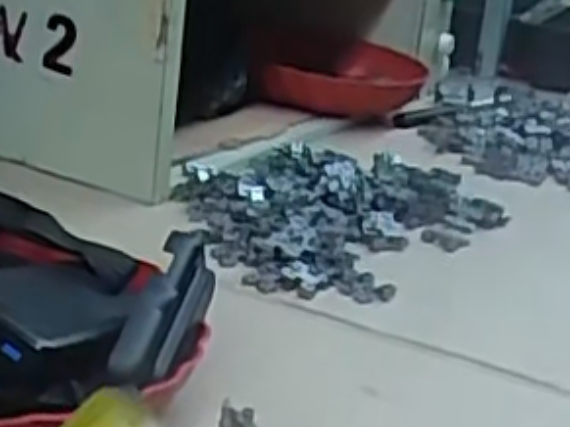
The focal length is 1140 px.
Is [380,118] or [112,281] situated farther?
[380,118]

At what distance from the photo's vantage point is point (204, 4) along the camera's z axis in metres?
1.116

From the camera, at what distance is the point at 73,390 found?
569 mm

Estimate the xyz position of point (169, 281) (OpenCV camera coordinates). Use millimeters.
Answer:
(-64, 37, 627)

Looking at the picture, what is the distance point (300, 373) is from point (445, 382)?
0.095 meters

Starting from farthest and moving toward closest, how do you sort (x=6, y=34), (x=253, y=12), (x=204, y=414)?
1. (x=253, y=12)
2. (x=6, y=34)
3. (x=204, y=414)

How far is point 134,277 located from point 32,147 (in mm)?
417

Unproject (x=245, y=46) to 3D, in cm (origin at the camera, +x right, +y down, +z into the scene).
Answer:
(-4.2, -18.0, 121.9)

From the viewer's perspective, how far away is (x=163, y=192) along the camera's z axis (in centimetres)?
100.9

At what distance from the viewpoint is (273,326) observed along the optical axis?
2.527 feet

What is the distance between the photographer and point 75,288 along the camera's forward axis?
2.073ft

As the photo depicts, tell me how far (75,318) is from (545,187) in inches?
27.33

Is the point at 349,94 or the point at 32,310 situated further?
the point at 349,94

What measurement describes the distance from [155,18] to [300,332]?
0.323 metres

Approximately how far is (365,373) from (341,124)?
644mm

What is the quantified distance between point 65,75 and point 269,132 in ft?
0.924

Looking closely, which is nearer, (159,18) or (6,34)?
(159,18)

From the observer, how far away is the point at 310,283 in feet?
2.775

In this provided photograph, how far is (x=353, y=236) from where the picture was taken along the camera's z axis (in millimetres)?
950

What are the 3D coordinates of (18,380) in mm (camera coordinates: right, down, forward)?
(-127, 80, 540)

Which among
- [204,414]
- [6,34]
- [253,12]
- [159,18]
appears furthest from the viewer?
[253,12]

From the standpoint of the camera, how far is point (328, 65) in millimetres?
1441

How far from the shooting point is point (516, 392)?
2.381ft
